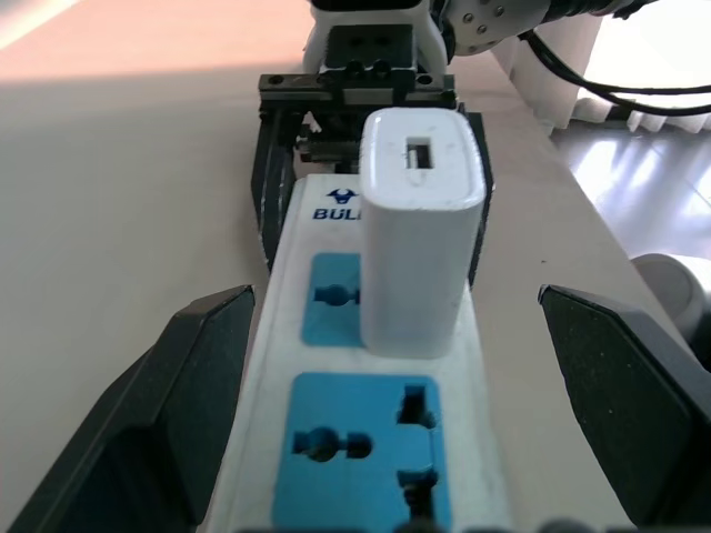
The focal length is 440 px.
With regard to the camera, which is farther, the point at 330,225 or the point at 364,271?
the point at 330,225

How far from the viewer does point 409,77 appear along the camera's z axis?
160mm

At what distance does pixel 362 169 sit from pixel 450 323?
39 millimetres

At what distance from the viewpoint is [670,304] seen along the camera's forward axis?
0.962ft

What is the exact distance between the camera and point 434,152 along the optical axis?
86 millimetres

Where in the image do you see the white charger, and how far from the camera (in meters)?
(423,228), 0.078 meters

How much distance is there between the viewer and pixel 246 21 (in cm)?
41.0

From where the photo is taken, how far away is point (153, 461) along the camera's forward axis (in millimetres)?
61

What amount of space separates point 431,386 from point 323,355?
2.6cm

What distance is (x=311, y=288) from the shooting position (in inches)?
4.70

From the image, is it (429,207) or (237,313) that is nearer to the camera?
(429,207)

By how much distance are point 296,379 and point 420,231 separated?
46 millimetres

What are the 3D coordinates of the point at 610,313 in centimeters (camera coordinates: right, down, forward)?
(4.6, 0.8, 7.8)

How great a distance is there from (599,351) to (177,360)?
0.07 m

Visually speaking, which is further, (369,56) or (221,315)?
(369,56)

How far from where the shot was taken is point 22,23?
1.263 feet

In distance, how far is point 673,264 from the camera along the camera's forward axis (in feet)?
1.03

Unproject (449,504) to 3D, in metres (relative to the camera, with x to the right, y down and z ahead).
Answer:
(0.017, 0.044, 0.081)
